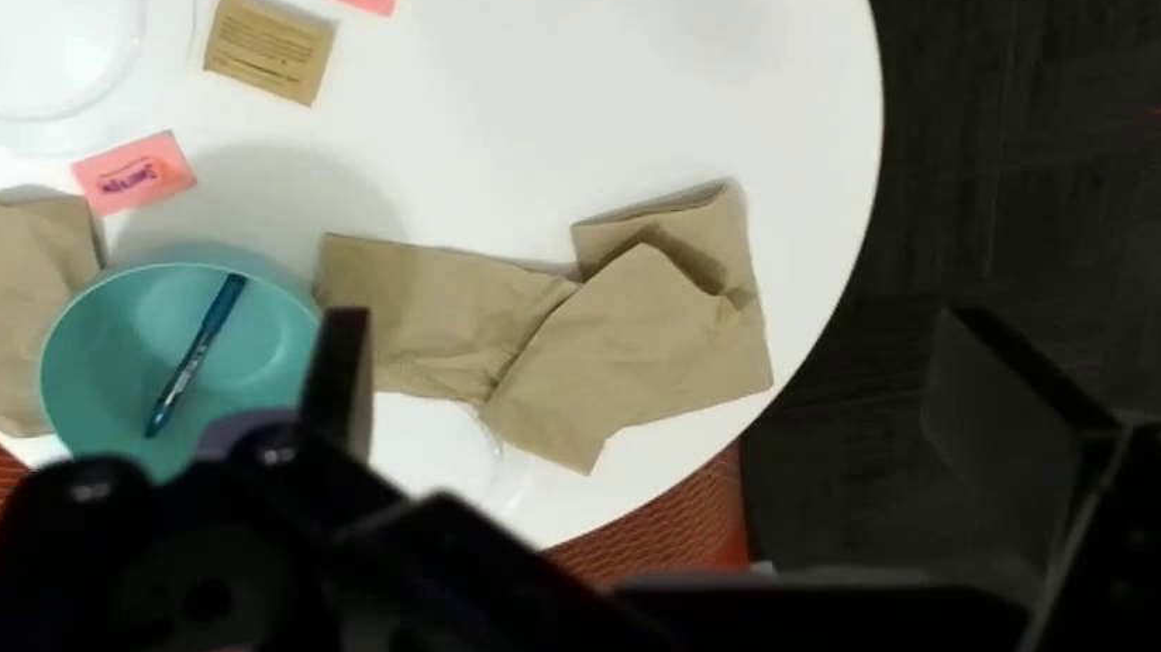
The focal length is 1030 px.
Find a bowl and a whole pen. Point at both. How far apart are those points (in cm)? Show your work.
Bowl: at (85, 340), depth ≈ 60.5 cm
Whole pen: at (196, 356), depth ≈ 63.5 cm
Difference across the image ≈ 5.9 cm
Depth difference = 63.5 - 60.5 = 3.0 cm
Total distance = √(difference across the image² + depth difference²) = √(5.9² + 3.0²) = 6.6 cm
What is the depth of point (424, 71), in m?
0.574
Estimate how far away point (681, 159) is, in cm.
61.6
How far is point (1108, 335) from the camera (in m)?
1.656
